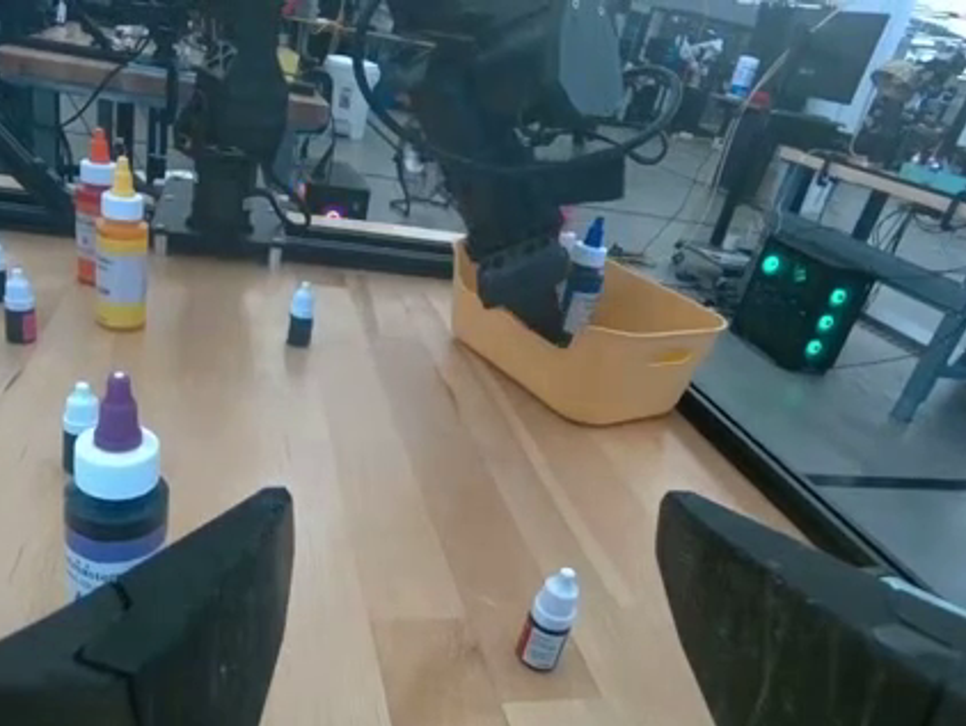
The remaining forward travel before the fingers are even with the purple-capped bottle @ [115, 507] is 12 cm.
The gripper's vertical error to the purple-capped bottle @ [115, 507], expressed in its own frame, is 6 cm down.
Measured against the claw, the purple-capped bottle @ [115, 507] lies left.
